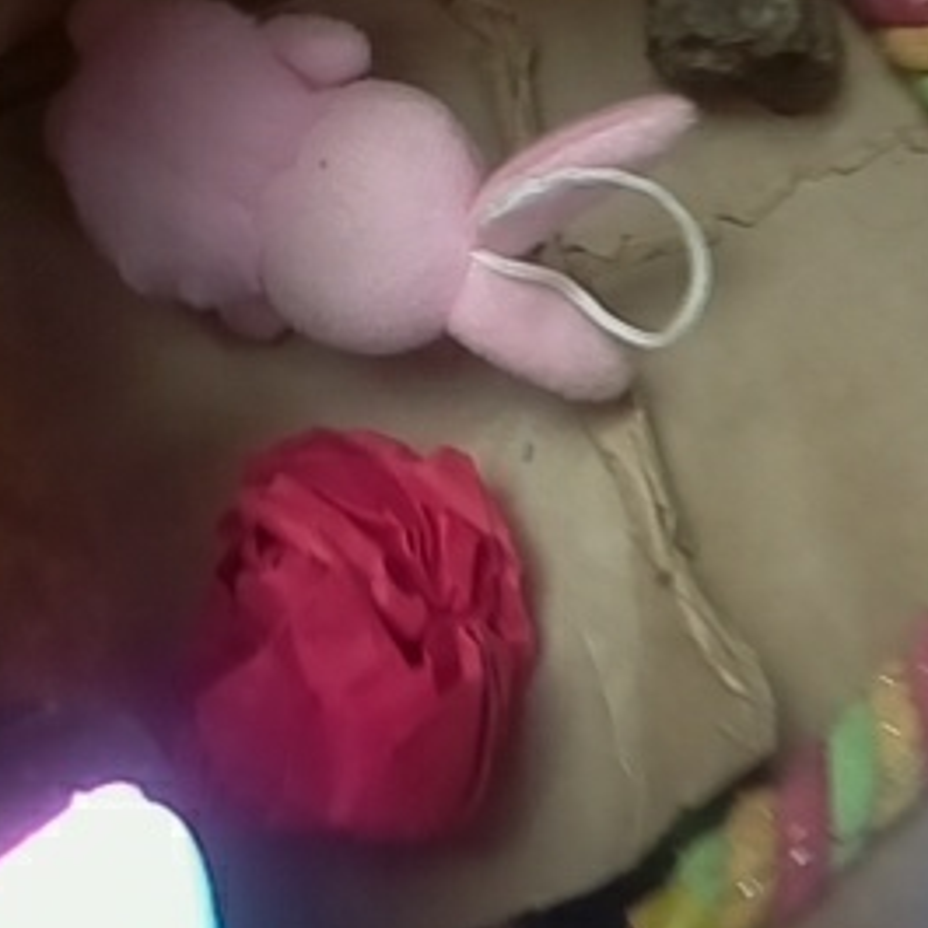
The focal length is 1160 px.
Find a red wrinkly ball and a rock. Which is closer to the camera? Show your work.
Red wrinkly ball: at (355, 635), depth ~ 15.2 cm
Rock: at (737, 5), depth ~ 17.9 cm
Depths: 15.2 < 17.9
Answer: red wrinkly ball
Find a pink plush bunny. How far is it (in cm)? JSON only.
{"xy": [313, 190], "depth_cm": 16.1}
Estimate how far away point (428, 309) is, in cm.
16.6
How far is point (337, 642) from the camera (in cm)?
15.1
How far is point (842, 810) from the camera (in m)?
0.183
